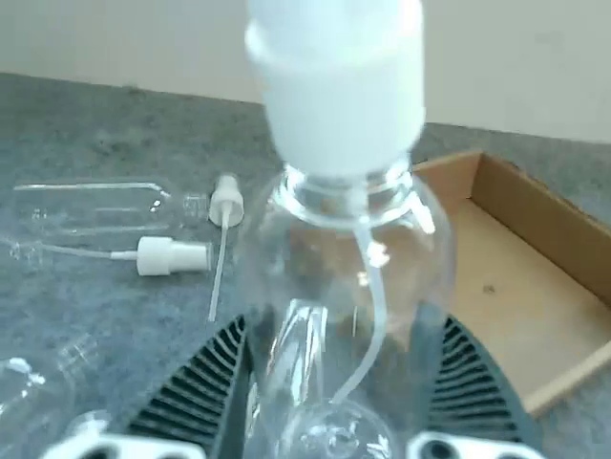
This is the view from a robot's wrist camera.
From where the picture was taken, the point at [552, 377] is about 22.1 centimeters away.
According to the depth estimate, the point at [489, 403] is 8.6 centimeters from the camera.
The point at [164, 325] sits 23.7 centimeters from the camera.
